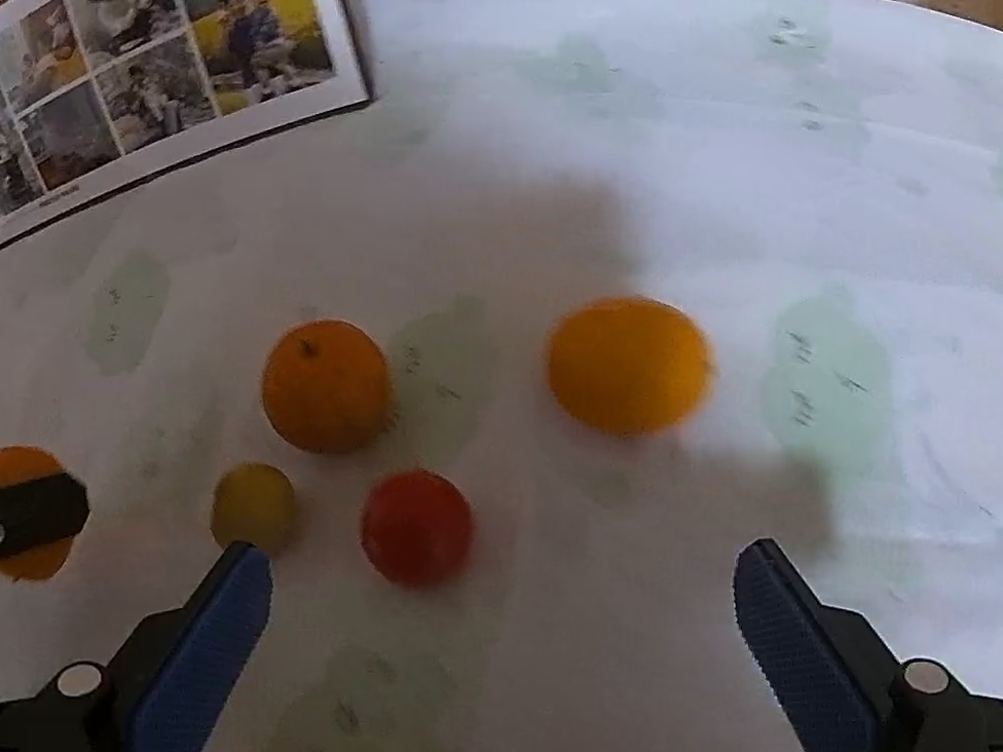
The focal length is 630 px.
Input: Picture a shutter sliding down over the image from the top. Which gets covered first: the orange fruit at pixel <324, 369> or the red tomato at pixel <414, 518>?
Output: The orange fruit.
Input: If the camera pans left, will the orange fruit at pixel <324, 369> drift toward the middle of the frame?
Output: Yes.
